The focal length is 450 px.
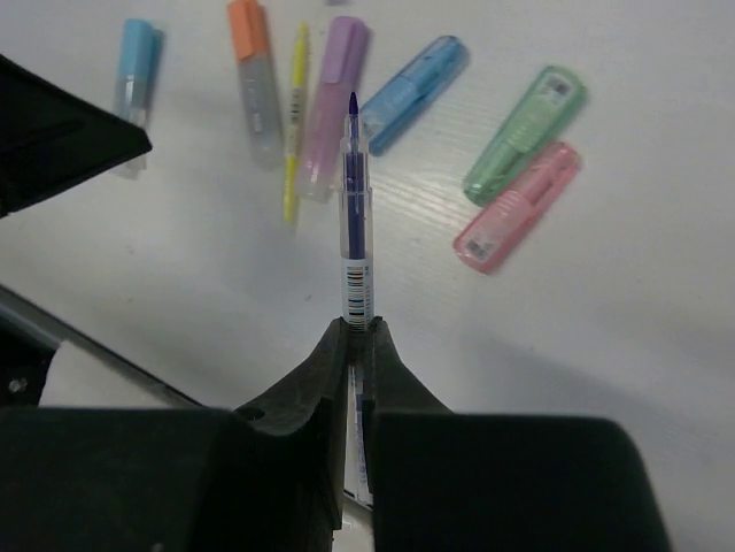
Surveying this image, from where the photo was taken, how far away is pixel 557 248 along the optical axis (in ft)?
0.83

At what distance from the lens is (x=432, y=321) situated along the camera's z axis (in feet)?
0.91

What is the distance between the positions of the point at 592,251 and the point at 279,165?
207 millimetres

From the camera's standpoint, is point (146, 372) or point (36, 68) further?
point (36, 68)

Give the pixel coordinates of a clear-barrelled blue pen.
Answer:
(354,196)

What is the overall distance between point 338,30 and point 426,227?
5.37 inches

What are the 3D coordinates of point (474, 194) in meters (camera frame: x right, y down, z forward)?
(0.057, -0.045, 0.263)

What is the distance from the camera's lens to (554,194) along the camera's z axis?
24.8 centimetres

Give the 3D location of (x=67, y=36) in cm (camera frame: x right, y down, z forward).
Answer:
(-26.4, -20.1, 38.0)

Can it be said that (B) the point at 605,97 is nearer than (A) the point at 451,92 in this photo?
Yes

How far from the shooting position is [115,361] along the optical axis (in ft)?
1.20

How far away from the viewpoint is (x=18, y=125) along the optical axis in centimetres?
19.4

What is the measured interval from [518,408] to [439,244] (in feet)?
0.35

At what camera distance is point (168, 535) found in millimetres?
29

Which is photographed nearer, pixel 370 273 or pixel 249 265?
pixel 370 273

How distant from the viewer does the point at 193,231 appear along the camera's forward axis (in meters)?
0.34

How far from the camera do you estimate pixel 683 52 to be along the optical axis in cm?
23.2

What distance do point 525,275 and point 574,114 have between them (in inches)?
3.67
